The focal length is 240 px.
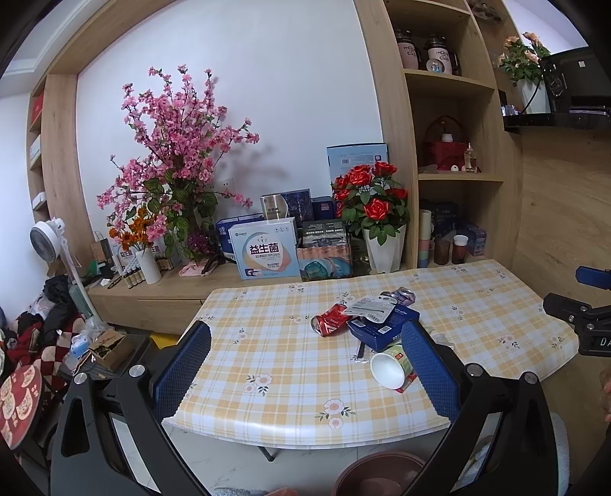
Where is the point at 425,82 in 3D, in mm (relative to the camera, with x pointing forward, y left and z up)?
(609, -451, 633)

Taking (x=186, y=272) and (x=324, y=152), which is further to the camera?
(x=186, y=272)

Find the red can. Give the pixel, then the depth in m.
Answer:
(331, 324), 0.563 m

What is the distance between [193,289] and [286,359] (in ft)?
2.24

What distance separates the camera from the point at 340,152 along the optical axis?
956 millimetres

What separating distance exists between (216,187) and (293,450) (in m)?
1.28

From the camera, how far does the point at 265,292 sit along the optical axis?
2.745ft

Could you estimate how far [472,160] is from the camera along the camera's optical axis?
2.360 ft

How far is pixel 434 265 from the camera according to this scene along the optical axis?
2.881 feet

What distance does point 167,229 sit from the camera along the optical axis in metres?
1.09

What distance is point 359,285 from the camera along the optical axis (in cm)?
79.3

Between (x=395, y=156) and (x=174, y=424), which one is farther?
(x=395, y=156)

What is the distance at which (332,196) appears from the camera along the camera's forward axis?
1.11 metres

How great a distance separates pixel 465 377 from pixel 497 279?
0.88m

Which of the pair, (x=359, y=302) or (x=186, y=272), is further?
(x=186, y=272)

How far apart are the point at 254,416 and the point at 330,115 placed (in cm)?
116.0

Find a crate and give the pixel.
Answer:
(107,345)

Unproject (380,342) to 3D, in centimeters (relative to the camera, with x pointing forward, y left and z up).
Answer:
(47.2, -16.9, -19.6)

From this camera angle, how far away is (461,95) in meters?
0.69

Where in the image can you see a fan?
(52, 238)
